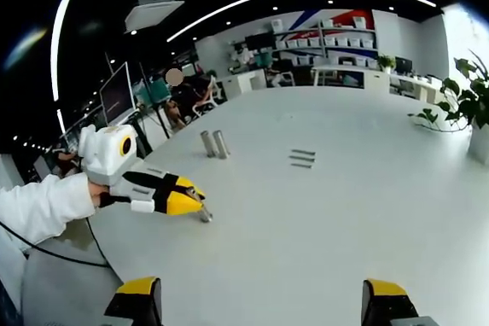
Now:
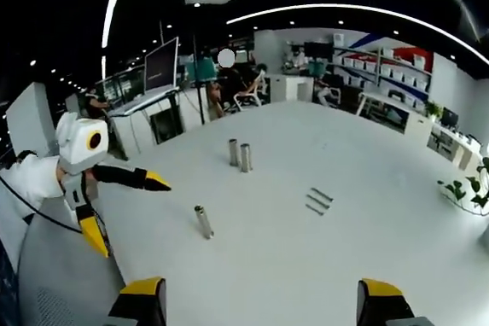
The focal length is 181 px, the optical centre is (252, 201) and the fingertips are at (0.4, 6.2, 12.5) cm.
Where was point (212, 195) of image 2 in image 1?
[200, 186]
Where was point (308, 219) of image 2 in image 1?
[297, 175]
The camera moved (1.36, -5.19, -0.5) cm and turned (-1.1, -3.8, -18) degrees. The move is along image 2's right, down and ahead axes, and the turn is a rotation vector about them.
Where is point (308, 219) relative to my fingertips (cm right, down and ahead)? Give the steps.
Match in image 1: (297, 175)
Lens distortion: small
Without the rotation = (297, 175) rotated by (1.1, 3.8, 18) degrees = (316, 188)
Disparity in y = 188 - 219 = -31 px
Pixels from centre = 188 - 201 = -13 px
Depth = (focal length * move down - pixels from centre * move ahead) / disparity = (181 * (-5.19) - (-13) * (-0.5)) / (-31) = (-939.39 - 6.5) / (-31) = -945.89 / (-31) = 30.5 cm
Right of the camera ~ 9.7 cm
Down from the camera ~ 3.1 cm
Offset = (right, down, depth) - fingertips = (9.7, 3.1, 30.5) - (0.4, 6.2, 12.5) = (9.3, -3.1, 18.0) cm
Between the fingers? no
